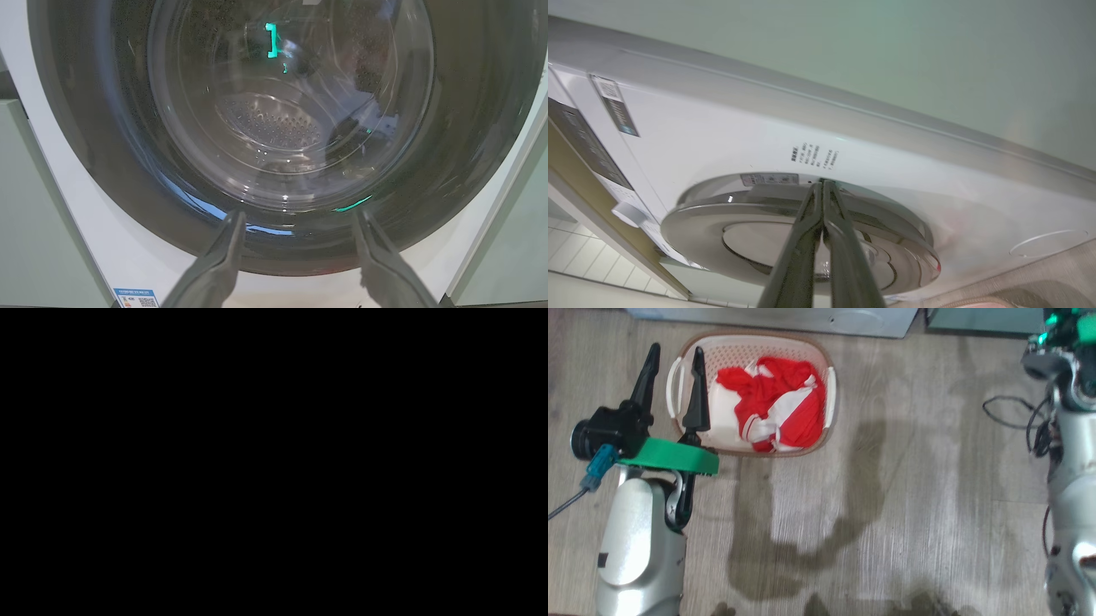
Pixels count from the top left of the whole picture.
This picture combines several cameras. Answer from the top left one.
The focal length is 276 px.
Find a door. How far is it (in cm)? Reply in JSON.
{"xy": [297, 215], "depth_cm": 37.5}
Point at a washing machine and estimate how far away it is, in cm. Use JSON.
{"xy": [135, 259], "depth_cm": 42.6}
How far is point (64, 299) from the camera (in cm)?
47.7
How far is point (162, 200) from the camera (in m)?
0.34
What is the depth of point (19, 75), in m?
0.27
